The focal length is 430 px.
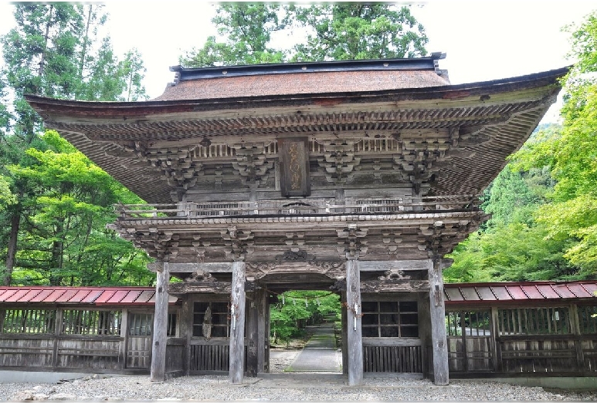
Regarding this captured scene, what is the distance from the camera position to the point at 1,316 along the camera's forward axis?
41.3ft

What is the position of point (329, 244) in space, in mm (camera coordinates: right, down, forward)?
(716, 966, 9931)

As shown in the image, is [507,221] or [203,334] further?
[507,221]

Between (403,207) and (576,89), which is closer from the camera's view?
(576,89)

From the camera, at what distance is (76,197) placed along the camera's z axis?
1862 cm

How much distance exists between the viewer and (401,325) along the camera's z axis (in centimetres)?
1144

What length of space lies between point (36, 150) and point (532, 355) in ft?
64.7

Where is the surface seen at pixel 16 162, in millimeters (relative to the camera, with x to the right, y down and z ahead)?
(-12950, -1845, 19675)

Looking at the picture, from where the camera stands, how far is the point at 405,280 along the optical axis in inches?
382

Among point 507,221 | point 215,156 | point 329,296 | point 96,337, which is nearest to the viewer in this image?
point 215,156

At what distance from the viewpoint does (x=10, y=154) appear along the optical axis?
19.5m

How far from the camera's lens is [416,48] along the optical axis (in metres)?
24.1

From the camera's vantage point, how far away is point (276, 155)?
33.3ft

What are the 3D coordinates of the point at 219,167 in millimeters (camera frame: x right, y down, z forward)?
(-1979, -873, 10763)

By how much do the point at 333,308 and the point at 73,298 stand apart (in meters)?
12.4

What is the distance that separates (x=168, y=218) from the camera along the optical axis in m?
9.50

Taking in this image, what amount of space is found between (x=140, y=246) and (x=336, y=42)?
1878 centimetres

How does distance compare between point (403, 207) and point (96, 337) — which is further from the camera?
point (96, 337)

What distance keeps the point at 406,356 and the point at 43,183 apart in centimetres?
1627

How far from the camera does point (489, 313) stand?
11249 millimetres

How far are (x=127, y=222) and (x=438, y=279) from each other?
7.08 meters

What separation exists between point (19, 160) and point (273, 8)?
1673cm

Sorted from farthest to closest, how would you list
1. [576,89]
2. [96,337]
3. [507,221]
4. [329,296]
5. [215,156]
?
1. [507,221]
2. [329,296]
3. [96,337]
4. [215,156]
5. [576,89]
